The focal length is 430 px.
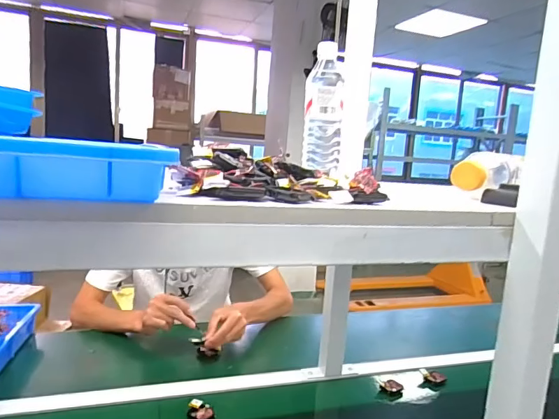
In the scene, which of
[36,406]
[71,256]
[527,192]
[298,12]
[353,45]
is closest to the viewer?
[71,256]

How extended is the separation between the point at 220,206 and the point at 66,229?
0.395ft

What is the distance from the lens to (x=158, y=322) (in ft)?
2.922

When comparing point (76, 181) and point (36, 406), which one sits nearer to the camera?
point (76, 181)

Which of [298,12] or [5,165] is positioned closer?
[5,165]

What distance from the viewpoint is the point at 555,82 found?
1.390 ft

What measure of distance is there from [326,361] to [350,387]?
0.074 metres

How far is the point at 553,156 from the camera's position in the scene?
42.2 cm

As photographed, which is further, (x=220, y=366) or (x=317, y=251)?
(x=220, y=366)

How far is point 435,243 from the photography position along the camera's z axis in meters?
0.422

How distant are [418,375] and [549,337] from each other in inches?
19.74

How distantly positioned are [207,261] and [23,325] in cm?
76.3

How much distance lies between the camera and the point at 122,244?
13.33 inches

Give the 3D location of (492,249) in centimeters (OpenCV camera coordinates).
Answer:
(23.0, 4.3, 46.3)

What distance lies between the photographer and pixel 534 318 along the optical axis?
17.63 inches

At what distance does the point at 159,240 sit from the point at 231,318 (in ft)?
1.923

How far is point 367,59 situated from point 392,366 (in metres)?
0.596

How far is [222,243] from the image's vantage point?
0.370 metres

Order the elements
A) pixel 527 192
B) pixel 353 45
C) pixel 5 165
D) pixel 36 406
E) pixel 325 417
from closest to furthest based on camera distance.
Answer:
1. pixel 5 165
2. pixel 527 192
3. pixel 36 406
4. pixel 353 45
5. pixel 325 417

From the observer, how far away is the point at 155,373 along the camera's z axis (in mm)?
986

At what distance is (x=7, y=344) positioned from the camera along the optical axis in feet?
2.695

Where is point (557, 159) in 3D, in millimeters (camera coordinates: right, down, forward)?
(270, -49, 418)

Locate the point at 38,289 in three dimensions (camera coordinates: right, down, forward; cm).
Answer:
(-135.6, 45.2, 236.4)
